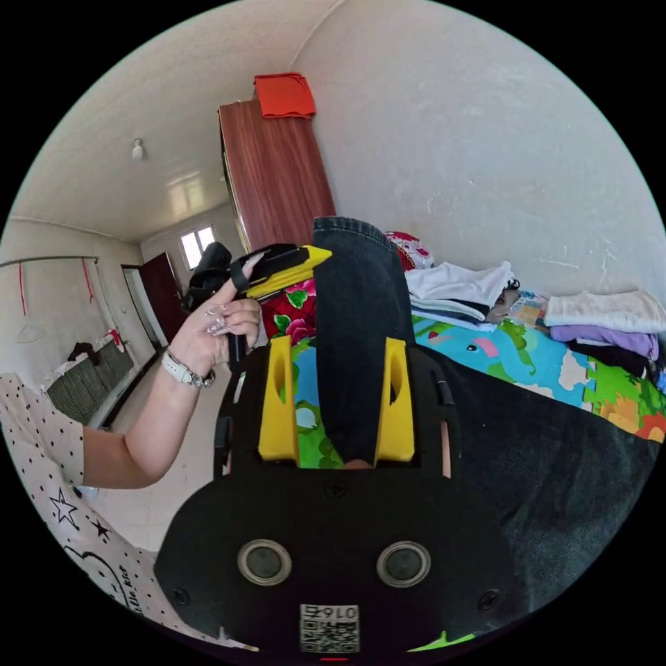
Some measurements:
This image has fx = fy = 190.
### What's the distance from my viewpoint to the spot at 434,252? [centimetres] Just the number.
82.0

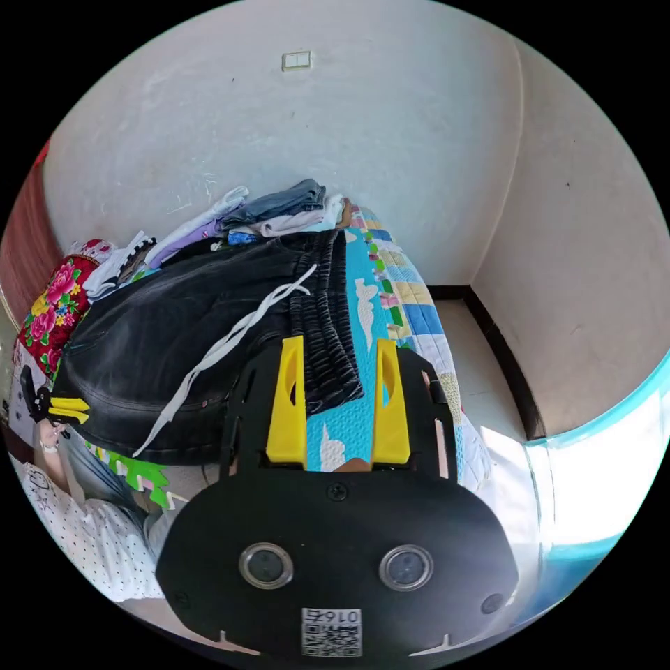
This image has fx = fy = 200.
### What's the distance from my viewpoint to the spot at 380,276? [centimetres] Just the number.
37.5

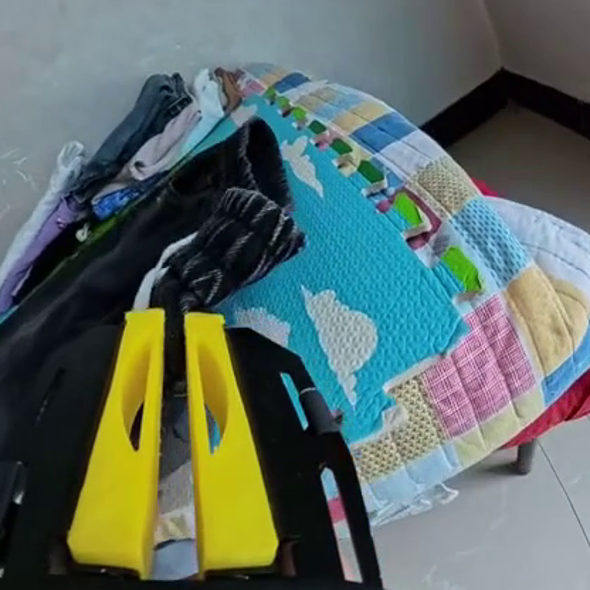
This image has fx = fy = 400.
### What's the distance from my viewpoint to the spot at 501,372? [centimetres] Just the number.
26.4

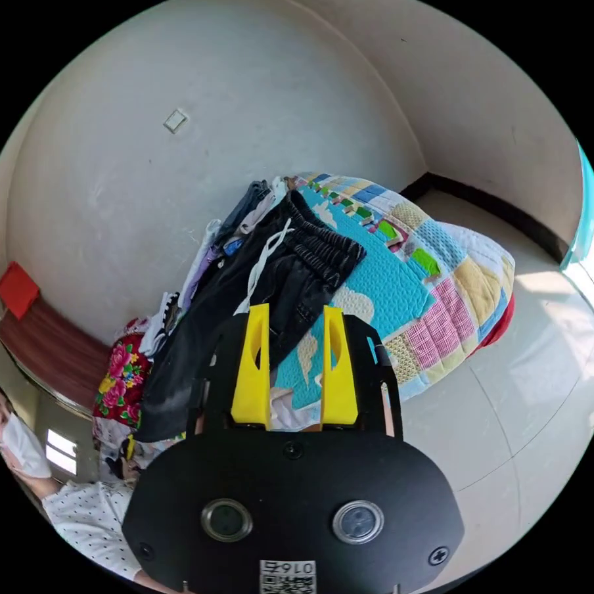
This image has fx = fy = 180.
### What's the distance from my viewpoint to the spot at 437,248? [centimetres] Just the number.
17.6

